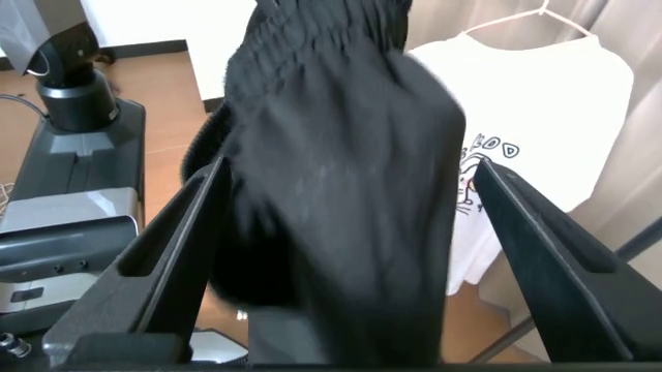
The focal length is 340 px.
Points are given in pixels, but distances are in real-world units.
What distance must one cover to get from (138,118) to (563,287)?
614 mm

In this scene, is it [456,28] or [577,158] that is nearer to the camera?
[577,158]

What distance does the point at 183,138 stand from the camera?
5.900 ft

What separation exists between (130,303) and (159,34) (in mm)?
2663

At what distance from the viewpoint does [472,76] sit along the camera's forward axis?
22.90 inches

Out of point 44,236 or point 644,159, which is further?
point 644,159

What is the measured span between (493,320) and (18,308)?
1.43m

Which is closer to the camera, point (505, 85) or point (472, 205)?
point (505, 85)

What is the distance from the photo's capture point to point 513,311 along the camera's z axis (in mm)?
1300

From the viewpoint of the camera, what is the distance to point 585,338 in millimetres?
84

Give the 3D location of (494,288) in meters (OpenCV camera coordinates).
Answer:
(0.642, 0.401, 1.292)

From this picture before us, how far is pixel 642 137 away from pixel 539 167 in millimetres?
389

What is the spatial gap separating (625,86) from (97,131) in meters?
0.83

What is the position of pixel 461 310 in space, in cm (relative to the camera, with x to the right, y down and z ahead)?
(52.9, 50.0, 133.4)

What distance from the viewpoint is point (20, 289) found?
1.173ft

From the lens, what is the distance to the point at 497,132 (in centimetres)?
62.1

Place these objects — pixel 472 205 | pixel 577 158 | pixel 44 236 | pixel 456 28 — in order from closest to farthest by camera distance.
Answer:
pixel 44 236 → pixel 577 158 → pixel 472 205 → pixel 456 28

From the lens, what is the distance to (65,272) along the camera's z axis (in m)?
0.39

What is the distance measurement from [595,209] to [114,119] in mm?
1142

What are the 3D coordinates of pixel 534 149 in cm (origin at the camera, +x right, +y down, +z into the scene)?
(36.8, -6.5, 59.8)

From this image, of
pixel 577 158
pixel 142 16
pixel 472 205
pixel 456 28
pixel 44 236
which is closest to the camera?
pixel 44 236

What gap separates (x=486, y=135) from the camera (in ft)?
2.08

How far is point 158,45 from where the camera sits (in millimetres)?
2324
